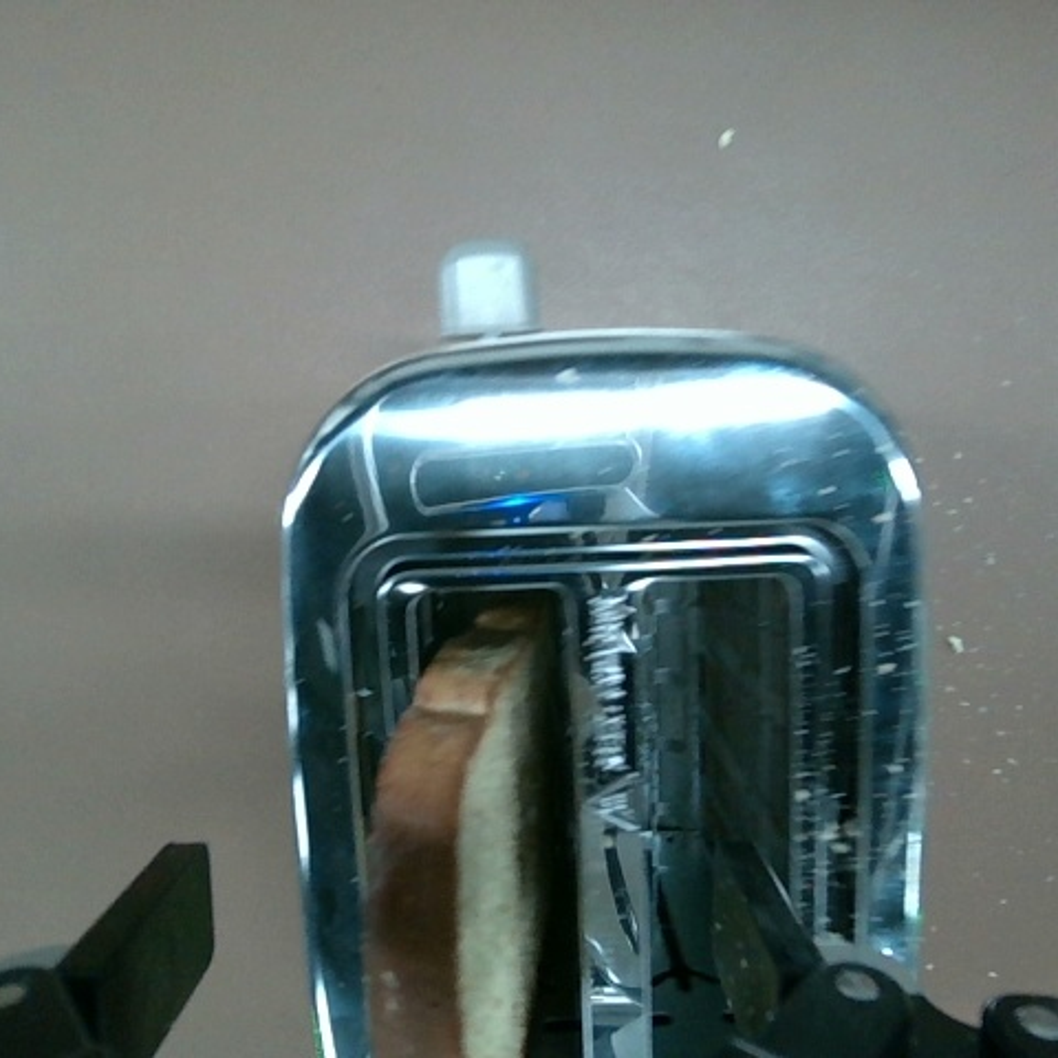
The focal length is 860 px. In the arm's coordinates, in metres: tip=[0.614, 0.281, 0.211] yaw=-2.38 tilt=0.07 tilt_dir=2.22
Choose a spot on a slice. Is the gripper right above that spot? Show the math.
Slice: pixel (455, 902)
Spot straight below the gripper: (465, 861)
Offset right in the image ≈ -0.001 m
Offset up in the image ≈ -0.006 m
Image right, in the arm's axes = (cos(yaw), sin(yaw)) = (cos(-2.38), sin(-2.38)) = (-0.724, -0.690)
Image up, in the arm's axes = (-sin(yaw), cos(yaw)) = (0.690, -0.724)
Move = offset right · image right + offset up · image up = -0.001 · (-0.724, -0.690) + (-0.006) · (0.690, -0.724) = (-0.003, 0.005) m
Target = tip + move = (0.614, 0.281) + (-0.003, 0.005) = (0.611, 0.286) m
Length of the move = √((-0.003)² + 0.005²) = 0.006 m
Lined up (within 0.02 m)? 0.006 < 0.02, so yes
